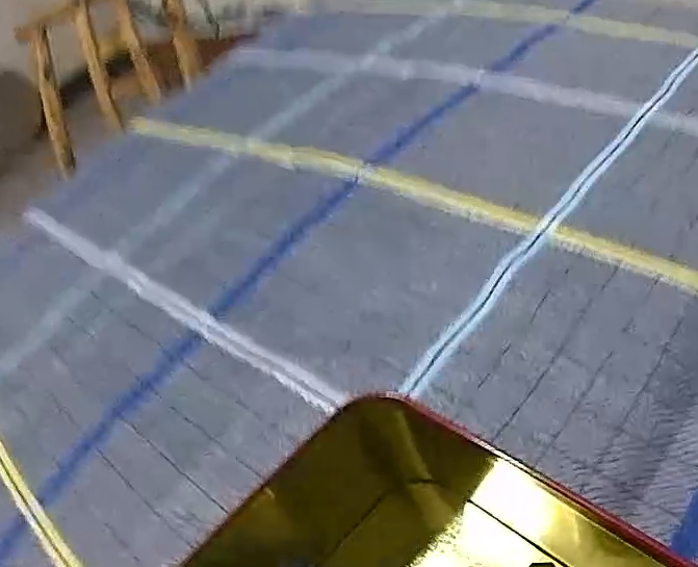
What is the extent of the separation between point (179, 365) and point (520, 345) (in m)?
0.14

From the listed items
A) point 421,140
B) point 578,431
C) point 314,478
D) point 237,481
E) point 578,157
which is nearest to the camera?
point 314,478

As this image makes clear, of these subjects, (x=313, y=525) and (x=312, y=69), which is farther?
(x=312, y=69)

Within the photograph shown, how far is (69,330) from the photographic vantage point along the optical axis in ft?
1.00

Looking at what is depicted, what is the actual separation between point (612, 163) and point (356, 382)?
15.5cm

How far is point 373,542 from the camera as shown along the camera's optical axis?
6.56 inches

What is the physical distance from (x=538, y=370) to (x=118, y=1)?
49.35 inches

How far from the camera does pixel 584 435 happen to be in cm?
17.8

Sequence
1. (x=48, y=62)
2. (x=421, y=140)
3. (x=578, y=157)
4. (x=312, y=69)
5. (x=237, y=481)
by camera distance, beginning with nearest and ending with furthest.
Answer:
(x=237, y=481), (x=578, y=157), (x=421, y=140), (x=312, y=69), (x=48, y=62)

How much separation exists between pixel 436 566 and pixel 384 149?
226mm

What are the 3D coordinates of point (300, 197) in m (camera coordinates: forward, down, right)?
(0.321, -0.044, -0.025)

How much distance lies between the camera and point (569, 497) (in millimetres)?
117

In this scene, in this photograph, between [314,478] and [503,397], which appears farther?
[503,397]

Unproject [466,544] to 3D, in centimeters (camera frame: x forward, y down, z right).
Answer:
(16.1, 7.0, 3.2)

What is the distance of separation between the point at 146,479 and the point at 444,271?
0.453 feet

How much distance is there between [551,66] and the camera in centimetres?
35.8

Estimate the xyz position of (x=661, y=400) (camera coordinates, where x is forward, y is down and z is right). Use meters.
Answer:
(0.178, 0.033, 0.096)

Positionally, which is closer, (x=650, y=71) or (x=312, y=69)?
(x=650, y=71)

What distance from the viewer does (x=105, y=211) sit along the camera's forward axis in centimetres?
38.9

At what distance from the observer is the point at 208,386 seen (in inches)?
9.53

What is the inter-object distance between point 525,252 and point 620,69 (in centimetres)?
17.3

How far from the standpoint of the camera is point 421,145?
324 millimetres

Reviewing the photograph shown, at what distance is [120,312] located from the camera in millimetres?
299
